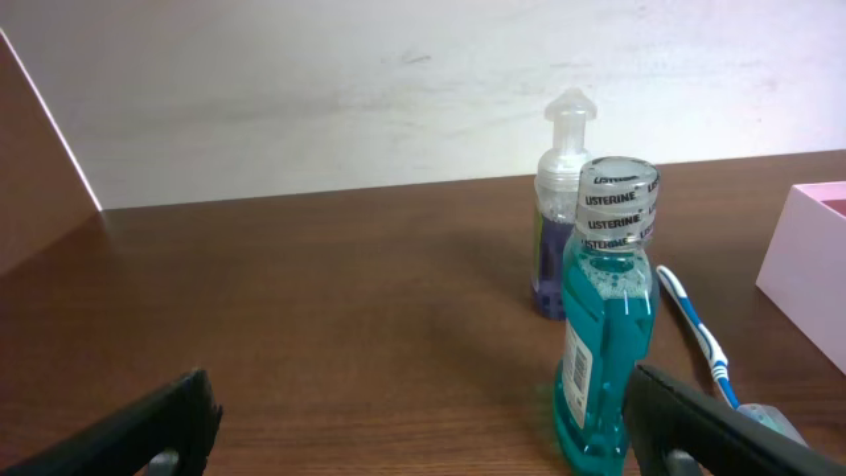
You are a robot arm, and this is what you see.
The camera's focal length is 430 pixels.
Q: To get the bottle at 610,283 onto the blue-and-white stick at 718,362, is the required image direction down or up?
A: down
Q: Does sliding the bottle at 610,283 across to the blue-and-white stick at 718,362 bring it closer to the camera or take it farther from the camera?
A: farther
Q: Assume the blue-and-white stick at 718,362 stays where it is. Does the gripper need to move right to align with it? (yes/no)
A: yes
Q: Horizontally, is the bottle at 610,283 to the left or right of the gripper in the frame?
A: right
